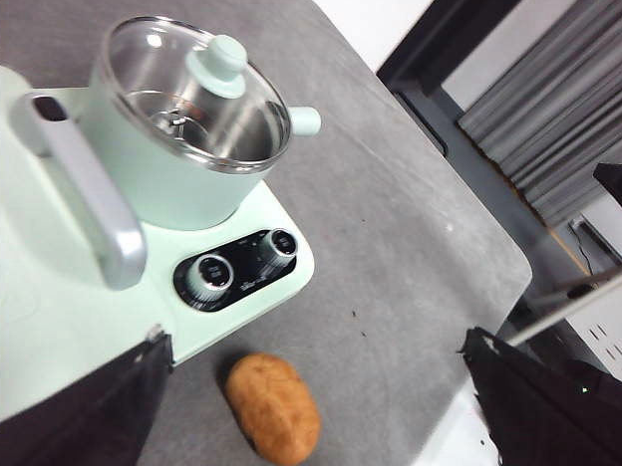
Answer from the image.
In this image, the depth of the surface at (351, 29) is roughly 126.5 cm.
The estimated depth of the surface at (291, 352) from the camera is 45.2 cm.
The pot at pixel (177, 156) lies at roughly 32.0 cm from the camera.
